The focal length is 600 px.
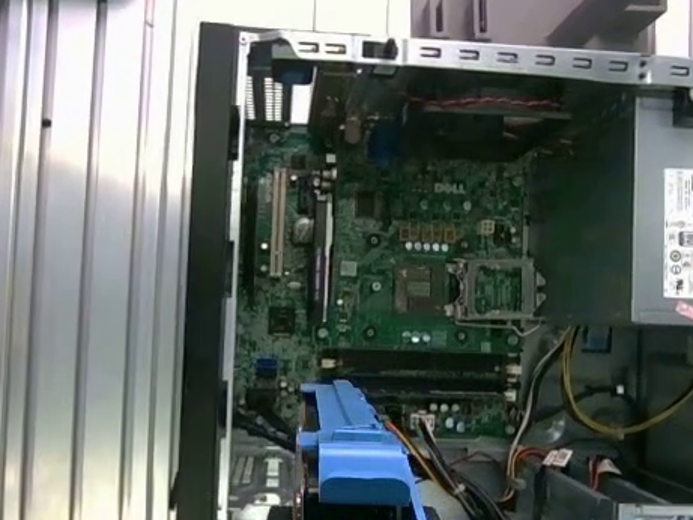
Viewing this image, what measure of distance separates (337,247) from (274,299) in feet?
0.221

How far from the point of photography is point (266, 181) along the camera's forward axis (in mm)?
483

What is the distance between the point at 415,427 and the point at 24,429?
12.37 inches

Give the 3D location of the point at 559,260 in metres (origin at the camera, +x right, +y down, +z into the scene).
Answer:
(0.159, 0.001, 0.455)

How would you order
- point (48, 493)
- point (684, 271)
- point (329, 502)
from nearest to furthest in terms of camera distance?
point (329, 502)
point (684, 271)
point (48, 493)

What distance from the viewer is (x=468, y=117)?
0.369m

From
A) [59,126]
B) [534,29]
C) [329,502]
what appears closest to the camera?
[329,502]

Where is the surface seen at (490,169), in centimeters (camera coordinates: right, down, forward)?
(11.9, -7.4, 50.8)

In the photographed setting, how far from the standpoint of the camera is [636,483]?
0.423 m

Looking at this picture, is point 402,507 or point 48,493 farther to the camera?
point 48,493

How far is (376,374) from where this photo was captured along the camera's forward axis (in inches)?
18.45

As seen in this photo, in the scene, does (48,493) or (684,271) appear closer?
(684,271)

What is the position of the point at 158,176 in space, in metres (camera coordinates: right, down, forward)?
(-0.156, -0.069, 0.493)

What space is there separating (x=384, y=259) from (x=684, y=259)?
211 mm

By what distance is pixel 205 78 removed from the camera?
32.8cm

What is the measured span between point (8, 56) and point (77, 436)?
32.2 centimetres

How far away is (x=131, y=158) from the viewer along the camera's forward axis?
1.616ft

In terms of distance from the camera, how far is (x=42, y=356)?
1.525ft

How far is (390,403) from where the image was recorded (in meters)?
0.467

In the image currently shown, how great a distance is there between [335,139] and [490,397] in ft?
0.801

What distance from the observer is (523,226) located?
0.506 meters

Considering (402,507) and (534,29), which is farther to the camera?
(534,29)

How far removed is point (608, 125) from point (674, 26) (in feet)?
0.776
